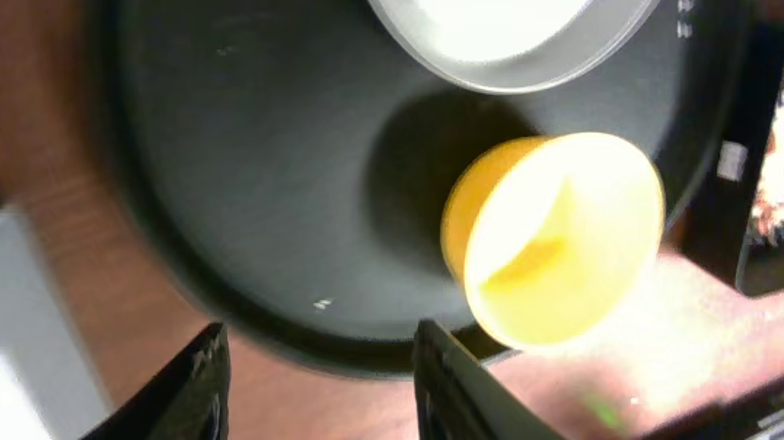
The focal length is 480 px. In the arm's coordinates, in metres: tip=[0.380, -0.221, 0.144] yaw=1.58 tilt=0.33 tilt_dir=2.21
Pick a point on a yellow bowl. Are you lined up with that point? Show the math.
Yellow bowl: pixel (553, 222)
Where the gripper would land: (242, 170)
Error right in the picture ~ 0.191 m
Error up in the picture ~ -0.045 m
Picture right, in the arm's axes = (cos(yaw), sin(yaw)) = (cos(1.58), sin(1.58)) = (-0.009, 1.000)
Picture up, in the arm's axes = (-sin(yaw), cos(yaw)) = (-1.000, -0.009)
Move = error right * picture right + error up * picture up = 0.191 * (-0.009, 1.000) + (-0.045) * (-1.000, -0.009) = (0.043, 0.191) m
Goal = tip + move = (0.380, -0.221) + (0.043, 0.191) = (0.423, -0.030) m
Length of the move = sqrt(0.043**2 + 0.191**2) = 0.196 m
Lined up (within 0.02 m)? 0.196 >= 0.02, so no
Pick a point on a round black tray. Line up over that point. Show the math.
Round black tray: pixel (293, 142)
Where the gripper would land: (242, 170)
Error right in the picture ~ 0.026 m
Error up in the picture ~ 0.013 m
Picture right, in the arm's axes = (cos(yaw), sin(yaw)) = (cos(1.58), sin(1.58)) = (-0.009, 1.000)
Picture up, in the arm's axes = (-sin(yaw), cos(yaw)) = (-1.000, -0.009)
Move = error right * picture right + error up * picture up = 0.026 * (-0.009, 1.000) + 0.013 * (-1.000, -0.009) = (-0.013, 0.026) m
Goal = tip + move = (0.380, -0.221) + (-0.013, 0.026) = (0.367, -0.195) m
Length of the move = sqrt((-0.013)**2 + 0.026**2) = 0.029 m
Lined up before the move (within 0.02 m)? 0.029 >= 0.02, so no
